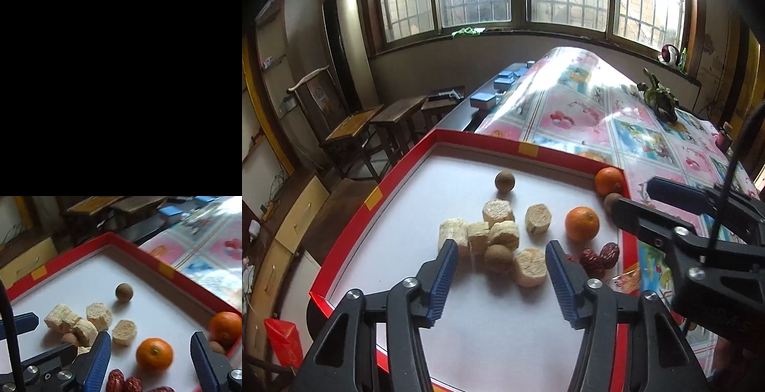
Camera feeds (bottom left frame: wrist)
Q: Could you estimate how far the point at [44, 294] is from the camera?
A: 280 mm
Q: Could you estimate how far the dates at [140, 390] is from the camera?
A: 149 mm
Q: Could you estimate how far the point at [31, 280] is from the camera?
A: 282 mm
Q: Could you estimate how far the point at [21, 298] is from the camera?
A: 282 mm
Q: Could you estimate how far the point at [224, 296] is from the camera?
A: 224 mm
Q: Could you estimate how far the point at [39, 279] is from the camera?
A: 289 mm
